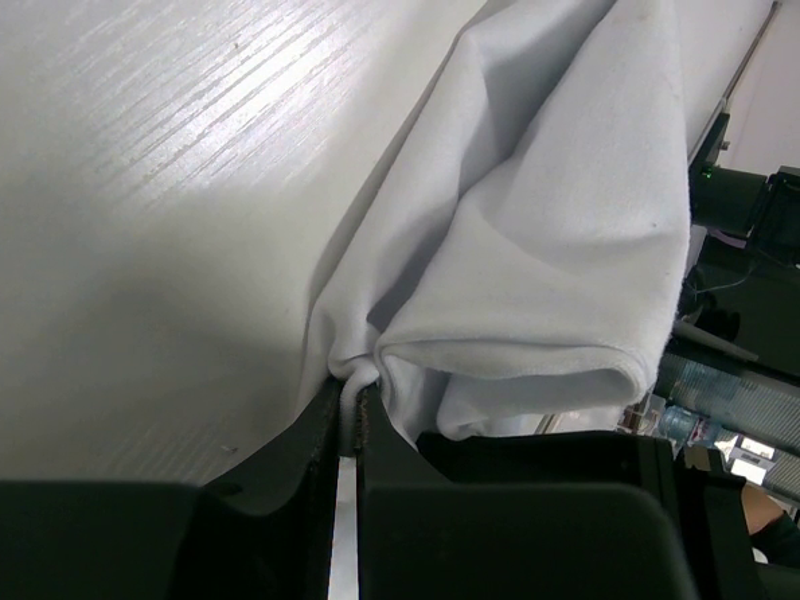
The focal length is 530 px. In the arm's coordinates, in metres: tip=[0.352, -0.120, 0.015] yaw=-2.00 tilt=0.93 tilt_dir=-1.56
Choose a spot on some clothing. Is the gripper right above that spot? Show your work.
Clothing: pixel (545, 242)
Going straight down, the gripper lands at: (325, 374)
Gap right in the image ≈ 0.056 m
Gap up in the image ≈ 0.034 m
Image right, in the arm's axes = (cos(yaw), sin(yaw)) = (cos(-2.00), sin(-2.00)) = (-0.416, -0.909)
Image up, in the arm's axes = (-sin(yaw), cos(yaw)) = (0.909, -0.416)
Move = gap right · image right + gap up · image up = 0.056 · (-0.416, -0.909) + 0.034 · (0.909, -0.416) = (0.008, -0.065) m
Target = tip + move = (0.352, -0.120) + (0.008, -0.065) = (0.360, -0.185) m
Distance to move = √(0.008² + (-0.065)²) = 0.065 m
Lined up (within 0.02 m)? 0.065 ≥ 0.02, so no
